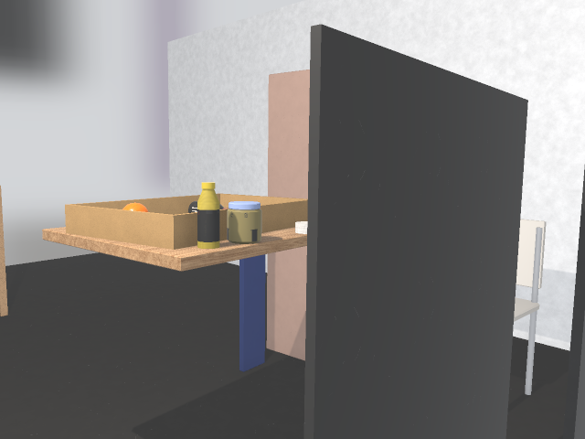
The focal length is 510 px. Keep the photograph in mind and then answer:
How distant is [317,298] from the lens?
80.7 centimetres

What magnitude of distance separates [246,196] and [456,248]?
2.477ft

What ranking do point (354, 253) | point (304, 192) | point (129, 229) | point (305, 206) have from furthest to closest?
point (304, 192), point (305, 206), point (129, 229), point (354, 253)

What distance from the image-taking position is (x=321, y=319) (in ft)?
2.689

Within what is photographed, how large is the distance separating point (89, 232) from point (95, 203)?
137 mm

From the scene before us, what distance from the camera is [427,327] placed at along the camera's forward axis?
1.157 metres

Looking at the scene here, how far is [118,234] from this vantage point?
1207 millimetres

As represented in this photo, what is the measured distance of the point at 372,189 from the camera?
0.912m

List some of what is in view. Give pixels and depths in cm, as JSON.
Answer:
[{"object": "bottle", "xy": [208, 218], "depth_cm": 111.4}, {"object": "jar", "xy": [244, 222], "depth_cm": 118.0}]

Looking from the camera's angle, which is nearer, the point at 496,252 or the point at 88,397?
the point at 496,252

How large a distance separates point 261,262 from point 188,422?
2.914 feet

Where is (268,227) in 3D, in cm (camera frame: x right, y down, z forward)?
(-6.7, 2.1, 139.3)

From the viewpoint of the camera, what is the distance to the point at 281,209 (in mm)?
1442

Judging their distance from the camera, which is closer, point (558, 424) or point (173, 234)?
point (173, 234)

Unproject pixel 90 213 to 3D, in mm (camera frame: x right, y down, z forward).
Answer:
(-503, -15, 1261)

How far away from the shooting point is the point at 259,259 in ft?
8.872

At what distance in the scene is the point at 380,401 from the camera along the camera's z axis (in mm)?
1007

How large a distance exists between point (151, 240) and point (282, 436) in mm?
1277
